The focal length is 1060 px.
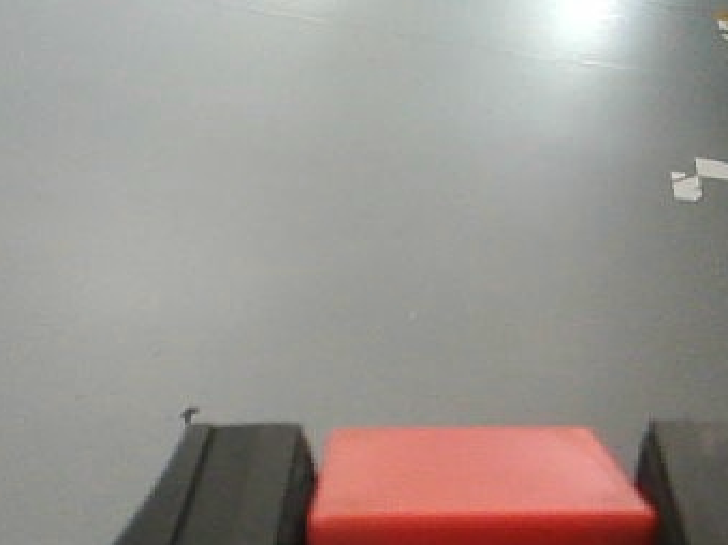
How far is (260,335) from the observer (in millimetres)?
1422

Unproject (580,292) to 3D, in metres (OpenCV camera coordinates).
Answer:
(0.315, 0.031, 1.525)

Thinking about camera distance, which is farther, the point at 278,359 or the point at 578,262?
the point at 578,262

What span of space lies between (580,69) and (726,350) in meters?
0.69

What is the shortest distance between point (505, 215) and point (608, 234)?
0.535 ft

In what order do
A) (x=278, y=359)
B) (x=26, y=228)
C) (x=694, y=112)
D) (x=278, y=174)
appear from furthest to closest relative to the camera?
(x=694, y=112), (x=278, y=174), (x=26, y=228), (x=278, y=359)

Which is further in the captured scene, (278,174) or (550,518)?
(278,174)

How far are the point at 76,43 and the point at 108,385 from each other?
73.8 cm

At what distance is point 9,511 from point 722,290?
99.9 centimetres

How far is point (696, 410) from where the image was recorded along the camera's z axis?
54.65 inches

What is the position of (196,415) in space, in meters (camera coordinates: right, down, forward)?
(-0.200, 0.173, 1.335)

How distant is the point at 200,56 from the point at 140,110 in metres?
0.18

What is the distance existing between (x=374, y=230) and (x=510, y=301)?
233 millimetres

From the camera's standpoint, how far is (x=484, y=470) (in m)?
0.11

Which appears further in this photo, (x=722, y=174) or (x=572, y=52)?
(x=572, y=52)

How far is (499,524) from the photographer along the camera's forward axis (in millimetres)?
101

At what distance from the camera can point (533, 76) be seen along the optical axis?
6.249 ft

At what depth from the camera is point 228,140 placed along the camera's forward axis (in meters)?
1.70

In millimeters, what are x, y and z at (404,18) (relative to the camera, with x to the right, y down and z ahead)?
(78, -486, 2003)

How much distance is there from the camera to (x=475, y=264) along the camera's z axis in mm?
1546

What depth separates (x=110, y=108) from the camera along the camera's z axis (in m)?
1.73

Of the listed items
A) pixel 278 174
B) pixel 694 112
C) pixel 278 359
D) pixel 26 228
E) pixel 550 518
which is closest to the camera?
pixel 550 518

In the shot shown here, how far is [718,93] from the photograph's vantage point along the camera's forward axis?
191.9 cm
